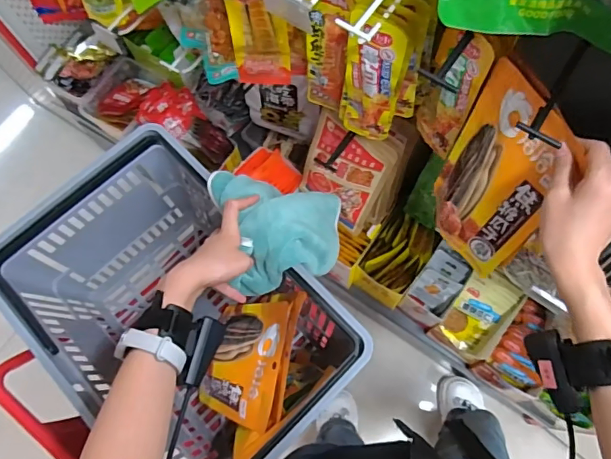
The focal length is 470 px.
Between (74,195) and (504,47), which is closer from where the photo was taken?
(504,47)

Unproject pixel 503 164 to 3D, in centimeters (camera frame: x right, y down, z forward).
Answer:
(21.0, -6.8, 49.6)

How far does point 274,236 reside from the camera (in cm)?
55.6

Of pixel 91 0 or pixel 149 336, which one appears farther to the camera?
pixel 91 0

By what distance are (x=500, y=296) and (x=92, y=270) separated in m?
0.809

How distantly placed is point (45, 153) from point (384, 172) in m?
1.686

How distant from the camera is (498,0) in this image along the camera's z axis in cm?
41.1

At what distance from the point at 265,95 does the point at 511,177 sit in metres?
0.617

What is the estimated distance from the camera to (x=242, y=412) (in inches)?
22.98

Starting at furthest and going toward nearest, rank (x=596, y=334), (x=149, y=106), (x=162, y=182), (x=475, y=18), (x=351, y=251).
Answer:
(x=149, y=106) → (x=351, y=251) → (x=162, y=182) → (x=475, y=18) → (x=596, y=334)

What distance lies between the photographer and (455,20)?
424 millimetres

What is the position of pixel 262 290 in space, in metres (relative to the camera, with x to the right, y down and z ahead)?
(-0.053, 0.075, 0.590)

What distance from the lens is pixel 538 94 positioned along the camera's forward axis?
0.448 meters

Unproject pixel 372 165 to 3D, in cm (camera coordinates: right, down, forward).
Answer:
(11.8, -11.2, 83.3)

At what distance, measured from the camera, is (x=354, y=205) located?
0.919 meters

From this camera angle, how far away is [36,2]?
4.096ft

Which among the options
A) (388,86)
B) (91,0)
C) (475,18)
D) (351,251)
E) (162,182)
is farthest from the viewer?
(351,251)

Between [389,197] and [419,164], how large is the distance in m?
0.087

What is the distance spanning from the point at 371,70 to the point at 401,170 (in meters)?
0.374

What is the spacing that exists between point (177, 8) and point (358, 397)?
1080mm

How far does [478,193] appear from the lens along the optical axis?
1.756ft

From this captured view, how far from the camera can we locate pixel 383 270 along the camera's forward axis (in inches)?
40.65

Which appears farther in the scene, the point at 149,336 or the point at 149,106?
the point at 149,106
